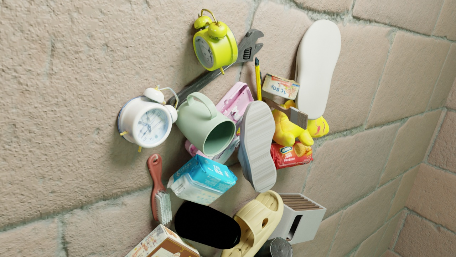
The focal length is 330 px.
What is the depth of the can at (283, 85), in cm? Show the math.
Edge pixels: (263, 81), (297, 92)
Physical size parallel to the image plane ≈ 8.7 cm
Apparent size = √((297 − 263)² + (92 − 81)²) = 36 px
Distance from the camera = focal length × physical size / apparent size = 330 × 8.7 / 36 = 79.7 cm
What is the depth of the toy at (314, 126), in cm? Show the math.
Edge pixels: (274, 123), (328, 124)
Physical size parallel to the image plane ≈ 14.6 cm
Apparent size = √((328 − 274)² + (124 − 123)²) = 54 px
Distance from the camera = focal length × physical size / apparent size = 330 × 14.6 / 54 = 89.2 cm
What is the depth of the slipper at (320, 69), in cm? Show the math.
Edge pixels: (333, 22), (308, 119)
Physical size parallel to the image plane ≈ 26.6 cm
Apparent size = √((333 − 308)² + (119 − 22)²) = 100 px
Distance from the camera = focal length × physical size / apparent size = 330 × 26.6 / 100 = 87.8 cm
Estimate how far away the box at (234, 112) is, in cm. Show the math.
Edge pixels: (249, 88), (191, 156)
Physical size parallel to the image plane ≈ 20.7 cm
Apparent size = √((249 − 191)² + (156 − 88)²) = 89 px
Distance from the camera = focal length × physical size / apparent size = 330 × 20.7 / 89 = 76.8 cm
